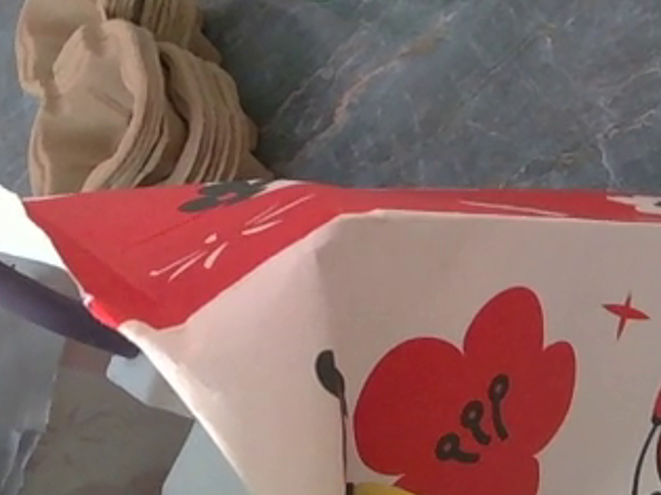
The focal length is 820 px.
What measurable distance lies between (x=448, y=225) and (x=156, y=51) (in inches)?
13.72

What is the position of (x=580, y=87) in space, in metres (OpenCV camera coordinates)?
(0.114, -0.073, 0.370)

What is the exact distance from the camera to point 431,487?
0.356 feet

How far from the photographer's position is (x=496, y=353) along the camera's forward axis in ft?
0.367

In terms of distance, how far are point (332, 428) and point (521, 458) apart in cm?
5.1

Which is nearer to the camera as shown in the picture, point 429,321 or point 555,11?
point 429,321

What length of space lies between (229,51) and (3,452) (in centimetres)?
38.3

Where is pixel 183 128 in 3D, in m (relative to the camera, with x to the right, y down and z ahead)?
(-0.074, -0.060, 0.416)

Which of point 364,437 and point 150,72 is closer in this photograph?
point 364,437

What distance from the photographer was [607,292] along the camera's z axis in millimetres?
129

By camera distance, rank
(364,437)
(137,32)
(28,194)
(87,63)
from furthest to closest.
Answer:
(28,194) → (87,63) → (137,32) → (364,437)

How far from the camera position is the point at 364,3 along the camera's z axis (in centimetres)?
46.3

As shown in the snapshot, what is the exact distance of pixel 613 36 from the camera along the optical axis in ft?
1.189

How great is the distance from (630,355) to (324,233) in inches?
2.85

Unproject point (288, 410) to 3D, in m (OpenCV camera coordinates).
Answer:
(-0.004, 0.015, 0.075)

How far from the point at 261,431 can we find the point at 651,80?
32.5 centimetres

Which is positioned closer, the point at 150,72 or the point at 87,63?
the point at 150,72

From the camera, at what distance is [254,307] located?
0.077m

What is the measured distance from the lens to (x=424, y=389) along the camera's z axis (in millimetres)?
103

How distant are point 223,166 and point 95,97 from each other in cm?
9.6

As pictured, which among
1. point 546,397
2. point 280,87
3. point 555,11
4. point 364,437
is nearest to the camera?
point 364,437

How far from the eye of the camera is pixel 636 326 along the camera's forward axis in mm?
136

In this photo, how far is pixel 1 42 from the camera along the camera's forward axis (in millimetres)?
749
